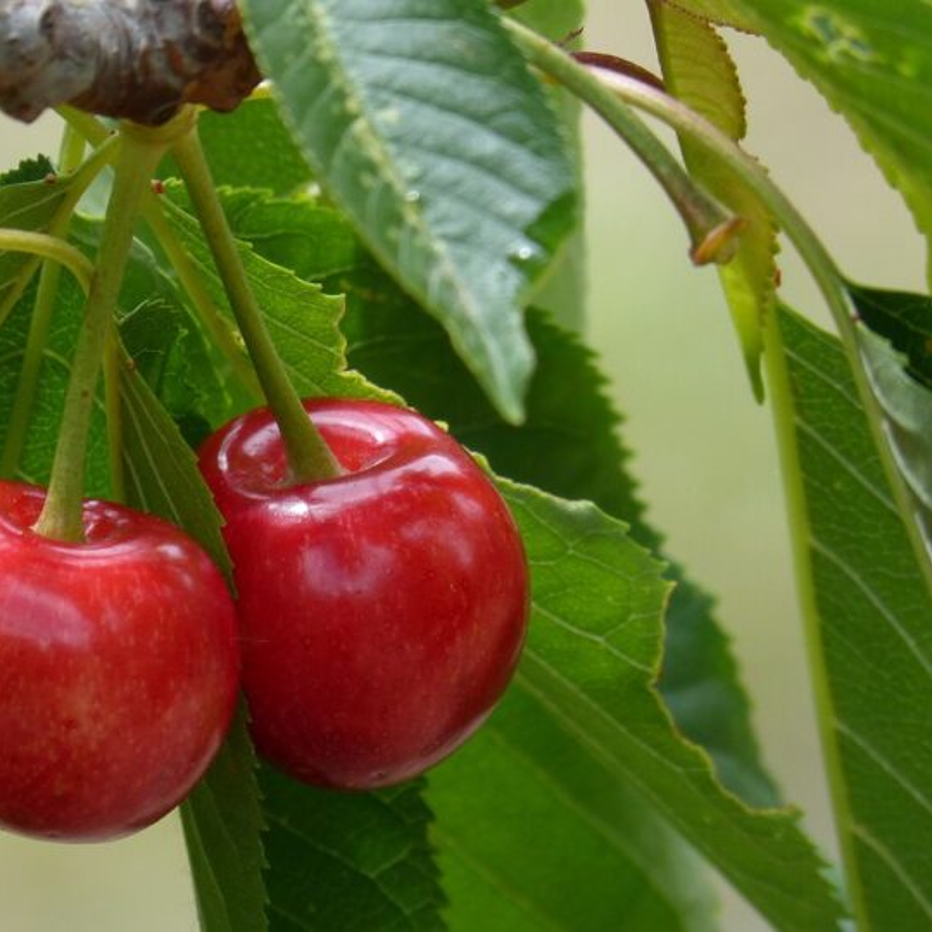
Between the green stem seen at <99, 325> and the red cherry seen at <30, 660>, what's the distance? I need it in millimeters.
22 millimeters
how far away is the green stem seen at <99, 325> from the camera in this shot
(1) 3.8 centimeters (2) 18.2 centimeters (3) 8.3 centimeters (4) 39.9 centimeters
(2)
